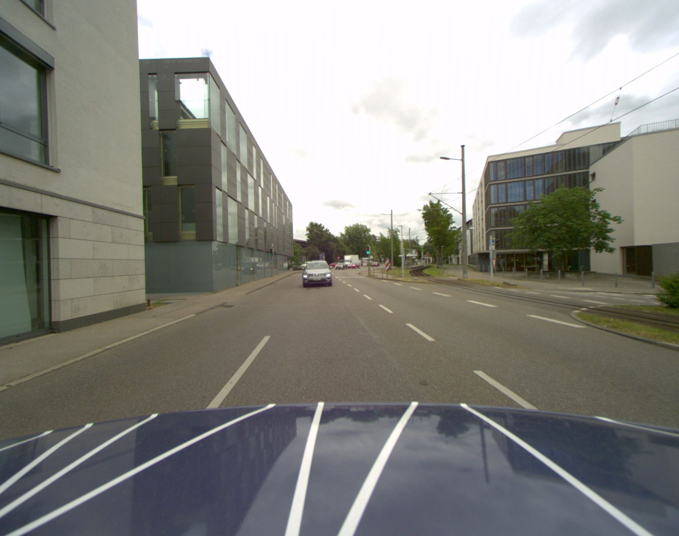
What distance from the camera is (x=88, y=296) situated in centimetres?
697

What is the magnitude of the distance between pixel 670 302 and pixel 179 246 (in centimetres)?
2008

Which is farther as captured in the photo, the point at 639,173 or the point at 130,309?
the point at 639,173

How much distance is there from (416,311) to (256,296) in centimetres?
901

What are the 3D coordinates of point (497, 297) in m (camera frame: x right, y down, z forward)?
(6.85, 1.29, 12.68)

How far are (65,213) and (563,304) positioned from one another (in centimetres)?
1559

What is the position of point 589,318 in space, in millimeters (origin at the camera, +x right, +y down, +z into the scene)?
(6763, 1362, 8064)

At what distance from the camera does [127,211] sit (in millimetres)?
8445

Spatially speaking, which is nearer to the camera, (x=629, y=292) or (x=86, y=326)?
(x=86, y=326)

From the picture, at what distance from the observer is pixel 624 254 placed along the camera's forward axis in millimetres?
25319

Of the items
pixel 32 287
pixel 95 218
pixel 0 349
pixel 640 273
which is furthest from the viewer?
pixel 640 273

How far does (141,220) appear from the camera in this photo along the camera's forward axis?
9.10 meters

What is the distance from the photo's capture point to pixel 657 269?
825 inches

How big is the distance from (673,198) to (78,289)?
3582 centimetres

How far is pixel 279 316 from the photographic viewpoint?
894 cm

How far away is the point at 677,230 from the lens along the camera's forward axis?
22.5m

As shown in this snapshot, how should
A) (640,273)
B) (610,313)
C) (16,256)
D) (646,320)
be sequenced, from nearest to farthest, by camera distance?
(16,256) < (646,320) < (610,313) < (640,273)

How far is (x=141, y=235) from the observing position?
9.15 meters

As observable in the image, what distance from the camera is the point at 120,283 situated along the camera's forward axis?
8.12m

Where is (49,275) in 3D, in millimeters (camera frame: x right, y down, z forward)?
(-6825, 167, 6057)

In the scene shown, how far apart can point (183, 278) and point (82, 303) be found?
883cm

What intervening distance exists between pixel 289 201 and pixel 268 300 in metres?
39.2

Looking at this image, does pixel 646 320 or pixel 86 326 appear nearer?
pixel 86 326
